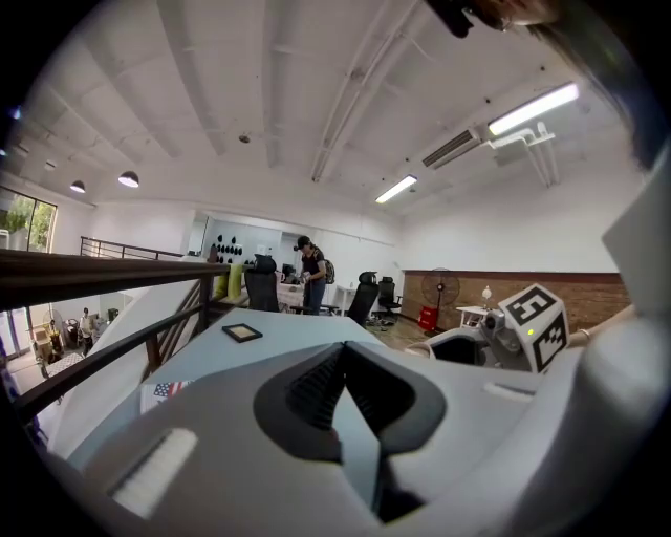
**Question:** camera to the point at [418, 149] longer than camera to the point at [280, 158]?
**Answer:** no

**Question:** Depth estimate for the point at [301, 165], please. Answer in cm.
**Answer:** 333 cm

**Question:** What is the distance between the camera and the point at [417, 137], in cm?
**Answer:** 200 cm

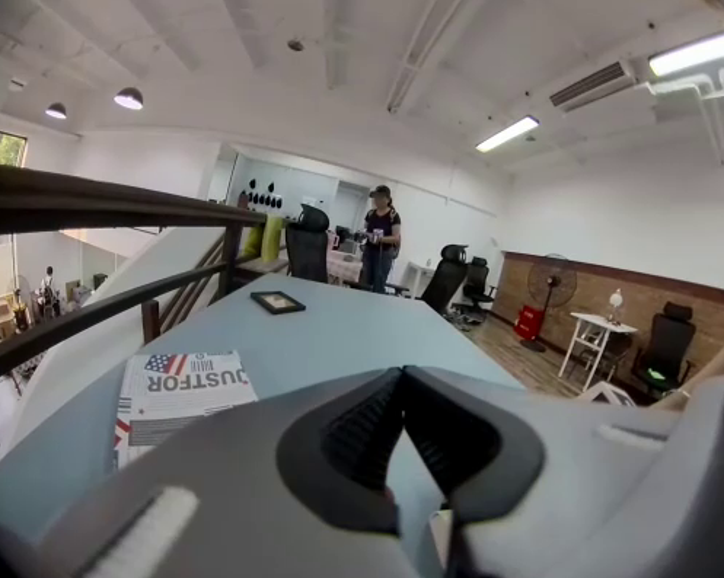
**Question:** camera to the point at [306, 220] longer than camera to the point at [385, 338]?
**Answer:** yes

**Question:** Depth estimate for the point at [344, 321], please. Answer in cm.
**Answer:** 68 cm

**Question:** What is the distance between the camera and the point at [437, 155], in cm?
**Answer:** 339 cm

